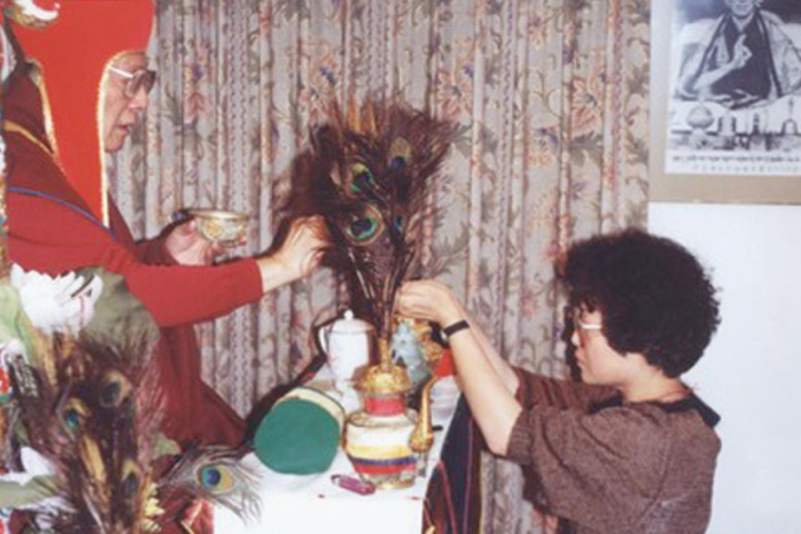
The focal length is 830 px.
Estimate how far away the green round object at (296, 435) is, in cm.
128.4
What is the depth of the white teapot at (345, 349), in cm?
177.5
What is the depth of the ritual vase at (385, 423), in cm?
127.0
